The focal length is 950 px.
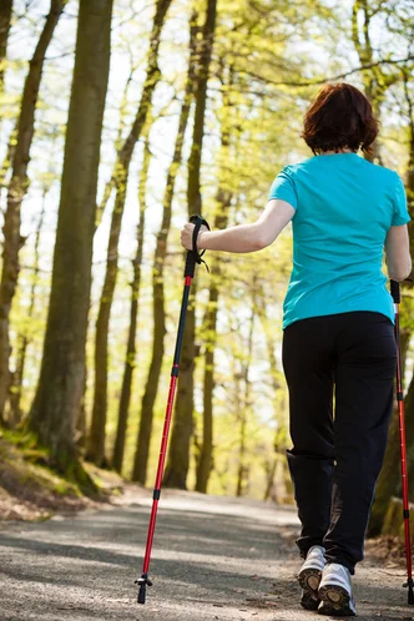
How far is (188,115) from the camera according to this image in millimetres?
24287

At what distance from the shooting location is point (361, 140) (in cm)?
451

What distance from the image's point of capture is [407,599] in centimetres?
506

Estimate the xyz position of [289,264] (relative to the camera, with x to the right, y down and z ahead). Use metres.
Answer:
(2.17, -1.19, 24.94)

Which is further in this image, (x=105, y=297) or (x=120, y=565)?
(x=105, y=297)

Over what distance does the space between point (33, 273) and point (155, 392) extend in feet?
31.0

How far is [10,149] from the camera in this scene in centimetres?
2400

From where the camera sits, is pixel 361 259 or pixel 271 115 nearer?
pixel 361 259

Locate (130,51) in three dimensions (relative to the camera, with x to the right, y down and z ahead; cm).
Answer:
(-186, -628, 2311)

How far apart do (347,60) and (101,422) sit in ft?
32.7

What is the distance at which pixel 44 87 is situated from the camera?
22728 millimetres

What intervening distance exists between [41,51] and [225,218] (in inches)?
351

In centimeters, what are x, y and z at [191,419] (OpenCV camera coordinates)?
(-37, 259, 2267)

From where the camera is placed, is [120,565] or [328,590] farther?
[120,565]

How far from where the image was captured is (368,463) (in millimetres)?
4327

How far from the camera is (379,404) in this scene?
4.36 meters

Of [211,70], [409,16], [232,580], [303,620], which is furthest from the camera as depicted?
[211,70]

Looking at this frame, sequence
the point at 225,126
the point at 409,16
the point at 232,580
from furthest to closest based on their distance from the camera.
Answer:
the point at 225,126, the point at 409,16, the point at 232,580

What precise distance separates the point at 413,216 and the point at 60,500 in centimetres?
731

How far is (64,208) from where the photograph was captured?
1371 centimetres

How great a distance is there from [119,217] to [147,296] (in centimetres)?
714

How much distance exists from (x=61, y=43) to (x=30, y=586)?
1849 cm

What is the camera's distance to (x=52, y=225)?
32.8m
